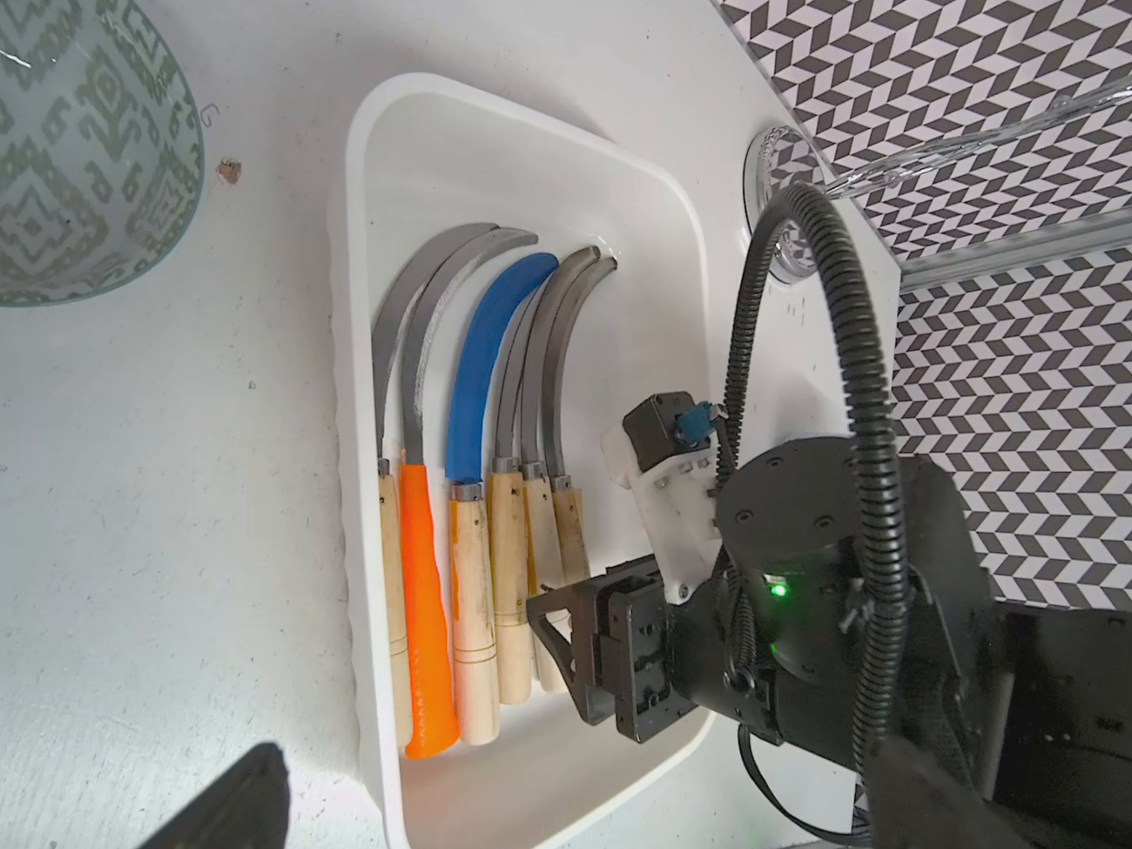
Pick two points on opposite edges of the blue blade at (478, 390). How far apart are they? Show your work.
Real size ≈ 14.7 cm
Endpoints: (449, 480), (523, 258)
Size in pixels = √((523 - 449)² + (480 - 258)²) = 234 px
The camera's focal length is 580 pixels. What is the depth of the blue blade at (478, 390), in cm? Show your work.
Depth = focal length × real size / size in pixels = 580 × 14.7 / 234 = 36.4 cm
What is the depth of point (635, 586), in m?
0.279
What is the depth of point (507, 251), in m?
0.388
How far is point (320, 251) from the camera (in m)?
0.304
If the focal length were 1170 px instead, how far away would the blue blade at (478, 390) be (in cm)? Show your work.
Depth = focal length × real size / size in pixels = 1170 × 14.7 / 234 = 73.5 cm
